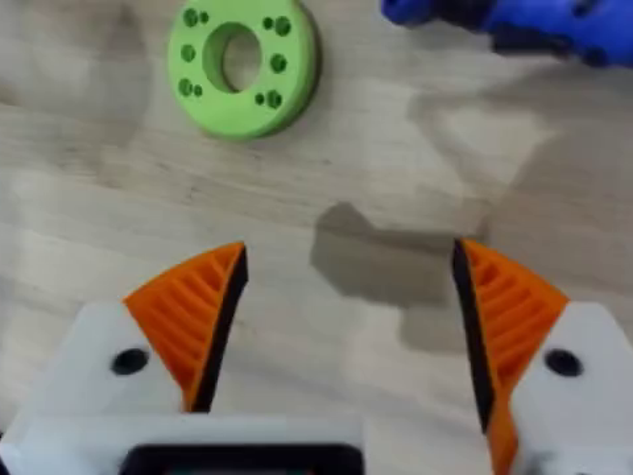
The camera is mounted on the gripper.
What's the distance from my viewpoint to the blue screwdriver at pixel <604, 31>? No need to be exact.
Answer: Roughly 189 mm.
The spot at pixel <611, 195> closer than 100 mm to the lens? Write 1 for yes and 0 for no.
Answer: 0
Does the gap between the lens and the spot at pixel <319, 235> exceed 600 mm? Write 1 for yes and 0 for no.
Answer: 0
